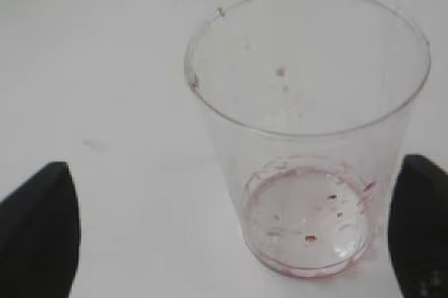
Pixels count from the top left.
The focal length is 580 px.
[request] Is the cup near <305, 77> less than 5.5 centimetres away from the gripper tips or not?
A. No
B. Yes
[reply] A
